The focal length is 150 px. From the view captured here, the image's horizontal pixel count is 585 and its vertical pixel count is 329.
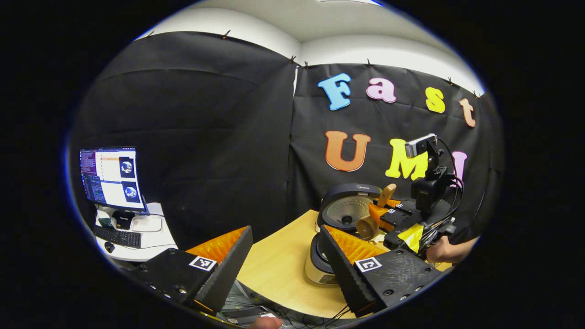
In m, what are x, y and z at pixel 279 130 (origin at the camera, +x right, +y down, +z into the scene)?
(-0.083, -0.294, 0.997)

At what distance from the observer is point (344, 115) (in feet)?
3.016

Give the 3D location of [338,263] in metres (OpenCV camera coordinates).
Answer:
(0.035, 0.081, 0.081)

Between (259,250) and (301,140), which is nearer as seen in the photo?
(259,250)

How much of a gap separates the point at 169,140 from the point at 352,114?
43.46 inches

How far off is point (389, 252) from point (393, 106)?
3.424 ft

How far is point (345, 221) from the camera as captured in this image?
44.5cm

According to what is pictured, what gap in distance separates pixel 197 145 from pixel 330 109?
2.957ft

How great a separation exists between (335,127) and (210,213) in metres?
1.023

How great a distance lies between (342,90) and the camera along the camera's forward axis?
892 millimetres

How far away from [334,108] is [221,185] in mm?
944

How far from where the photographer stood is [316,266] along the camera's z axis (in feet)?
1.024

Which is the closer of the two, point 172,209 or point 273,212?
point 172,209

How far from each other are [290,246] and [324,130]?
0.852 meters

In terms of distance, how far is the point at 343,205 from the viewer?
0.415 m

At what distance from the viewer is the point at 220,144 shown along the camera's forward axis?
709mm

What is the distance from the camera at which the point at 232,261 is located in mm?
80

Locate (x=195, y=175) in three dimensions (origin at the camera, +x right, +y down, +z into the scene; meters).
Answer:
(-0.495, 0.050, 0.632)

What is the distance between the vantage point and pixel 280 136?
3.329 feet

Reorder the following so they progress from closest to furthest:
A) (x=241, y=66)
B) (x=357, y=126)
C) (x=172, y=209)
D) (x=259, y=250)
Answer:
1. (x=259, y=250)
2. (x=172, y=209)
3. (x=241, y=66)
4. (x=357, y=126)

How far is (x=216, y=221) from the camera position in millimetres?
739

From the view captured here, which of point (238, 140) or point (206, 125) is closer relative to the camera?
point (206, 125)

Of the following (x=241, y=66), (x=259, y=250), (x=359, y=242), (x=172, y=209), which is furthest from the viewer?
(x=241, y=66)
